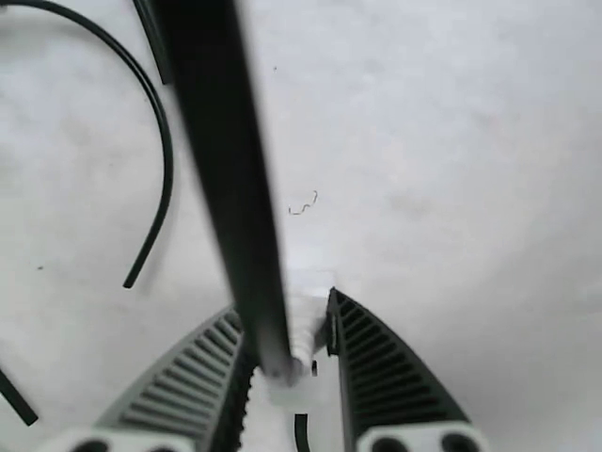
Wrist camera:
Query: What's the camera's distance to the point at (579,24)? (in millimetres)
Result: about 128 mm
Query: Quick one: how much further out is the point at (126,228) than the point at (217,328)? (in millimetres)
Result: about 48 mm
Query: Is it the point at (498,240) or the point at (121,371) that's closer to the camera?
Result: the point at (498,240)
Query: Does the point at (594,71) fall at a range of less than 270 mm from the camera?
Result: yes
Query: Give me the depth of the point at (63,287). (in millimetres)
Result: about 168 mm
